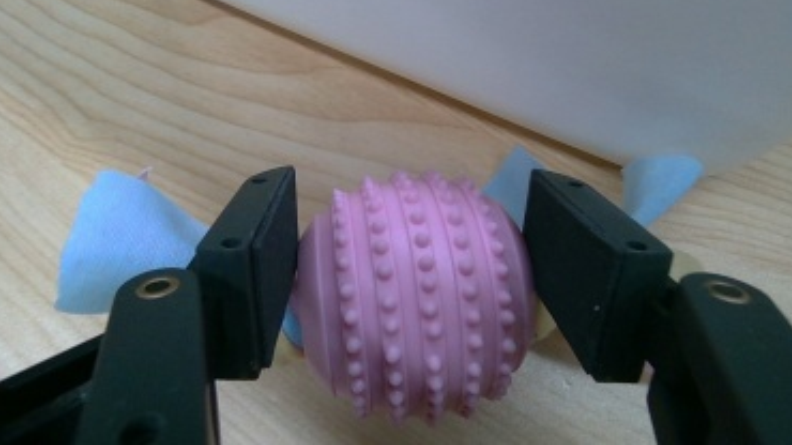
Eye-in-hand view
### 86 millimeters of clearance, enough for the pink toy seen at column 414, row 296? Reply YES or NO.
YES

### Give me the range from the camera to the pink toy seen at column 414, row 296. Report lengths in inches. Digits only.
3.4

